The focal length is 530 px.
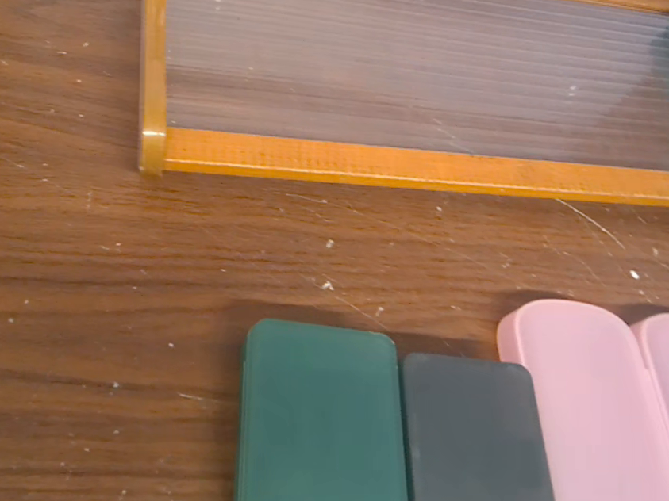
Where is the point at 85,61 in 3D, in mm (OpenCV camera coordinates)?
(-145, -102, 285)

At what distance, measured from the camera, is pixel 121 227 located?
25.6 cm

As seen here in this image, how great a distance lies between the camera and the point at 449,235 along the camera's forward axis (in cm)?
33.1

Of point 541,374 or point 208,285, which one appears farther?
point 541,374

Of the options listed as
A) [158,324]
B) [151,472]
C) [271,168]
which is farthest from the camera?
[271,168]

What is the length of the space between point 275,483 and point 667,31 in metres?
0.455

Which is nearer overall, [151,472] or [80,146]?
[151,472]

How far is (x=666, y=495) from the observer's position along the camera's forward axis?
294mm

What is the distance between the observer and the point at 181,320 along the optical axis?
0.251m

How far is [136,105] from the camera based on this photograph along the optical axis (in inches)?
11.26

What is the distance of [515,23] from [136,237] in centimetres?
31.8

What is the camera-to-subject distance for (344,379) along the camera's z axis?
245 millimetres

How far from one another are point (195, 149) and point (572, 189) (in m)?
0.227

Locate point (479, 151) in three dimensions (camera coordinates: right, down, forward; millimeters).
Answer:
(86, -58, 354)

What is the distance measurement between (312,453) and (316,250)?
10.2 centimetres

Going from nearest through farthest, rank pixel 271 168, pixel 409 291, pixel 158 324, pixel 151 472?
pixel 151 472 < pixel 158 324 < pixel 271 168 < pixel 409 291

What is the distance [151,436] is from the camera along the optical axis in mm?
227

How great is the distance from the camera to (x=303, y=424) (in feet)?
0.755

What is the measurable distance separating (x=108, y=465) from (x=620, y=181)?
1.082ft

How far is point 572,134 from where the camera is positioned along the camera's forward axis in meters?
0.387

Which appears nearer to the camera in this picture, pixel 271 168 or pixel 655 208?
pixel 271 168

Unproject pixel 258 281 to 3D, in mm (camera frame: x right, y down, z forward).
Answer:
(-41, 16, 273)

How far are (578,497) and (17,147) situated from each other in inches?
12.39
